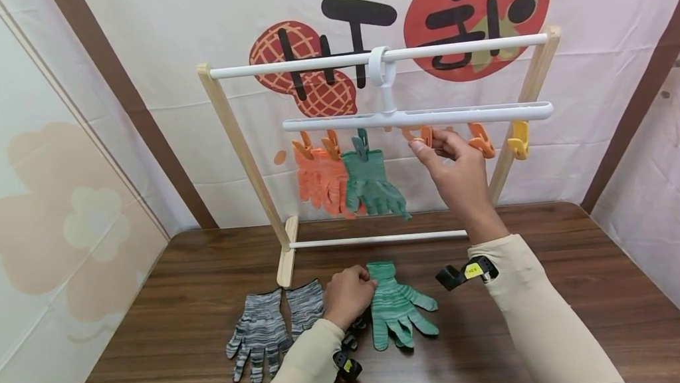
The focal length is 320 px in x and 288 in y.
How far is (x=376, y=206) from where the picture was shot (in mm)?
592

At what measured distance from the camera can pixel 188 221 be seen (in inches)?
31.62

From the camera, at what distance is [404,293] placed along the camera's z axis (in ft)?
1.932

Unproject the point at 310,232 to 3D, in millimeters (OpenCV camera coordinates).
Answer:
(-72, 111, 769)

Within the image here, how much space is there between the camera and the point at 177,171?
2.293ft

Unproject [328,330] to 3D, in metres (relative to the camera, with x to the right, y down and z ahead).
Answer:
(-0.016, 0.209, 0.430)

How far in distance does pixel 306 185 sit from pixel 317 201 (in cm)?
4.8

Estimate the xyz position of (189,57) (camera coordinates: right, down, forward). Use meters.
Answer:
(-0.249, -0.248, 0.536)

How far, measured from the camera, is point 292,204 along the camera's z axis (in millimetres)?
790

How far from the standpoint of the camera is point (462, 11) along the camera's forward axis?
0.522 metres

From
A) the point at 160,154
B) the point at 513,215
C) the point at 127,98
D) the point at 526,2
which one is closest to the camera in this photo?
the point at 526,2

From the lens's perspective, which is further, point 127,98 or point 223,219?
point 223,219

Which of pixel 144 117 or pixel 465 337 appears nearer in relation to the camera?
pixel 465 337

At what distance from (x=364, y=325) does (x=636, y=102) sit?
2.294ft

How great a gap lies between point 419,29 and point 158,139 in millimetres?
536

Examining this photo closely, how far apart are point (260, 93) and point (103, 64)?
0.847ft

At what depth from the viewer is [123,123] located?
63.2cm

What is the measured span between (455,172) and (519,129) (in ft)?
0.343

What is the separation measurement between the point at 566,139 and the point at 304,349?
67.8 cm

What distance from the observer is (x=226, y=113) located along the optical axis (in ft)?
1.477

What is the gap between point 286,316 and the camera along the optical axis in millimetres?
585

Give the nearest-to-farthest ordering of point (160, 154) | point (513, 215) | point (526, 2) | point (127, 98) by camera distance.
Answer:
1. point (526, 2)
2. point (127, 98)
3. point (160, 154)
4. point (513, 215)

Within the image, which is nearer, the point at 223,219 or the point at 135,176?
the point at 135,176
